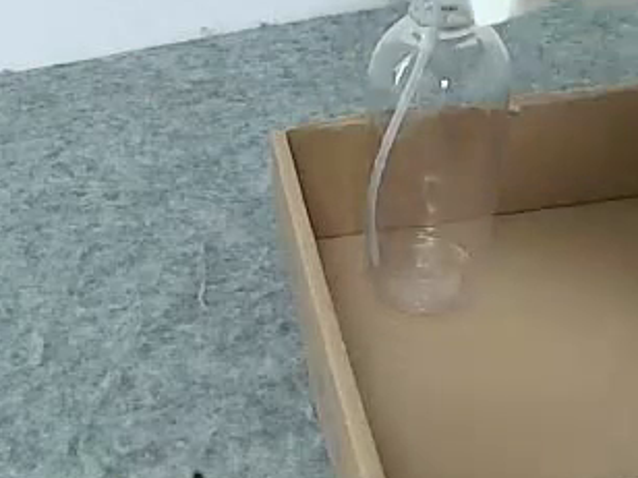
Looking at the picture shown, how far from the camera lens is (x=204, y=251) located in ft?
1.307

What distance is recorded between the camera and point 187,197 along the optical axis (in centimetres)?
42.8

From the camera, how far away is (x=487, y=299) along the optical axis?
37.3 centimetres

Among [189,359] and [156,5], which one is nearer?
[189,359]

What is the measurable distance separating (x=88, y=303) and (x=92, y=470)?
8.3cm

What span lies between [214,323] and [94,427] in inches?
2.51

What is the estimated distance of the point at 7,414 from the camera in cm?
33.6

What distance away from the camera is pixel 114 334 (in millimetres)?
364

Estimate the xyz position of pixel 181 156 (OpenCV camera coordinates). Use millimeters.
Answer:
(-66, -39, 455)

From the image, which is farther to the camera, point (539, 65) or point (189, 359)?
point (539, 65)

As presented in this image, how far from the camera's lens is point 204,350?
0.356m

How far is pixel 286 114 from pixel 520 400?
0.685 ft

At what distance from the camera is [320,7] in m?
0.580

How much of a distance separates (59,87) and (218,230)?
15.2cm

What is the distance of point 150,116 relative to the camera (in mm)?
482

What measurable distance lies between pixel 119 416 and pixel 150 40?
29.1 centimetres

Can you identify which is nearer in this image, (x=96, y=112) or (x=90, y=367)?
(x=90, y=367)

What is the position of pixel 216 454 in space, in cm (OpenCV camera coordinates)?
(-3.7, 7.6, 32.5)

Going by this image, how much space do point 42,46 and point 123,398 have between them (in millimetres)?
278

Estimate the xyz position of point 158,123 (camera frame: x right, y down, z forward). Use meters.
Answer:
(-0.081, -0.058, 0.478)

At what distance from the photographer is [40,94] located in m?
0.501
